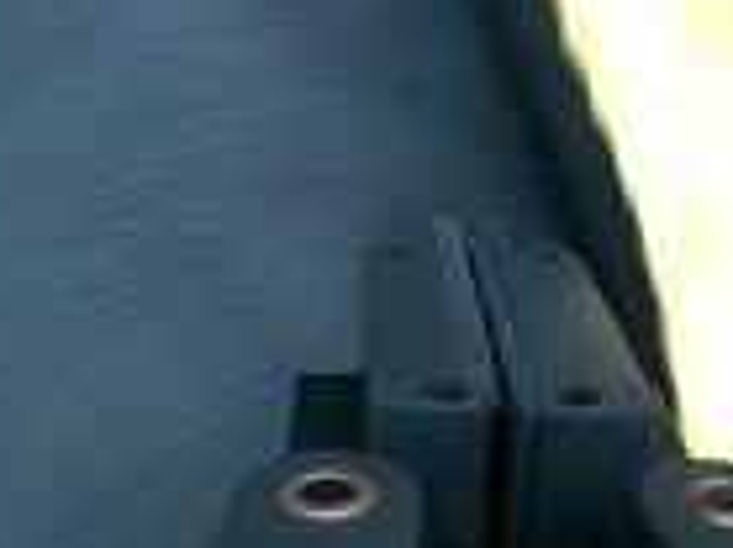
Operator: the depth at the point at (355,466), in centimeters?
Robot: Maybe 7.5 cm.
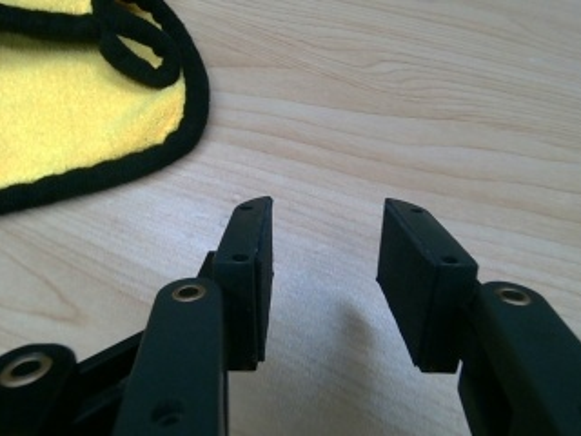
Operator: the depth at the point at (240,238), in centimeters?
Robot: Maybe 8.0 cm.
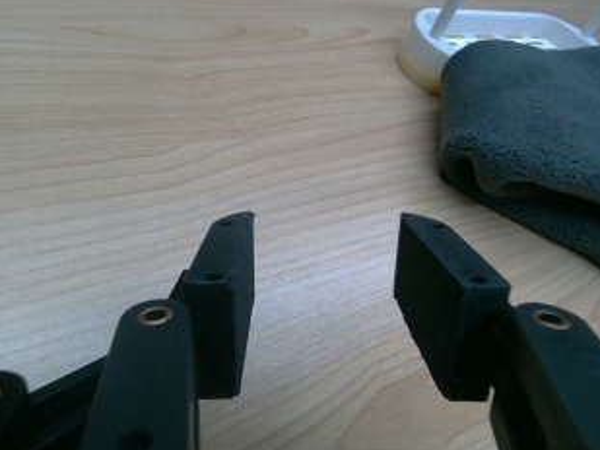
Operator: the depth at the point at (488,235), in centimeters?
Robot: Maybe 19.6 cm.
